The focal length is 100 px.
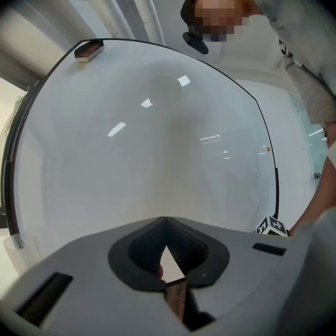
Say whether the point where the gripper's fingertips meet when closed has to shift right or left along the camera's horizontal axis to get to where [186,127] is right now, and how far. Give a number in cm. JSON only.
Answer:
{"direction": "right", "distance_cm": 4.0}

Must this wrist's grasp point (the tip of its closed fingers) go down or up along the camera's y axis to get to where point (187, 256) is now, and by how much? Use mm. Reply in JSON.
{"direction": "down", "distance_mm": 25}

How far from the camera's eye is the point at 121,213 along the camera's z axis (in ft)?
0.600

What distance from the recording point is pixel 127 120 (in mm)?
200

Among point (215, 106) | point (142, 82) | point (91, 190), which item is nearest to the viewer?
point (91, 190)

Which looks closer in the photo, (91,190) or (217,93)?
(91,190)

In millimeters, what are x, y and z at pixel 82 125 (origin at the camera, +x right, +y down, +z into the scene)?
(-186, -95, 168)

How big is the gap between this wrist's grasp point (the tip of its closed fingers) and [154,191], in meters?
0.106

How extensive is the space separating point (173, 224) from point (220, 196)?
0.242m

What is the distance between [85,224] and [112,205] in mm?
80

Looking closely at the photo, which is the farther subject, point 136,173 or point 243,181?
point 243,181

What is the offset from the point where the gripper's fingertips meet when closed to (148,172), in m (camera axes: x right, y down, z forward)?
(-0.050, -0.044, 0.098)

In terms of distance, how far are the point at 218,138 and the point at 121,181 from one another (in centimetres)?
29.6

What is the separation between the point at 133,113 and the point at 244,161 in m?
0.403

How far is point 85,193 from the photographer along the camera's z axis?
0.535 ft

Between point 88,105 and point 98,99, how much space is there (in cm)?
2.7

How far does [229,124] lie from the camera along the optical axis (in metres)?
0.317

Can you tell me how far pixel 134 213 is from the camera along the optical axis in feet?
0.630

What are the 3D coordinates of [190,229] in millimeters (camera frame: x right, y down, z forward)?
(19, 52, 75)

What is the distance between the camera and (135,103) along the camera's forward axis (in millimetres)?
209

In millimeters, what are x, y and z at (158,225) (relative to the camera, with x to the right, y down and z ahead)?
(-9, 57, 91)

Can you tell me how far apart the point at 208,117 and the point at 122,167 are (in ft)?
0.937

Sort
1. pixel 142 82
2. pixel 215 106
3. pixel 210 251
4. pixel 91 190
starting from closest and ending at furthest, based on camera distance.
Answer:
pixel 210 251 → pixel 91 190 → pixel 142 82 → pixel 215 106

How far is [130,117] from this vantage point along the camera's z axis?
203mm

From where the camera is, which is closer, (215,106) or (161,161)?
(161,161)

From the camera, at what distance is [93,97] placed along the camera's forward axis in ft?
0.582

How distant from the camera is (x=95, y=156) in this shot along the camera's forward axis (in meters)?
0.175
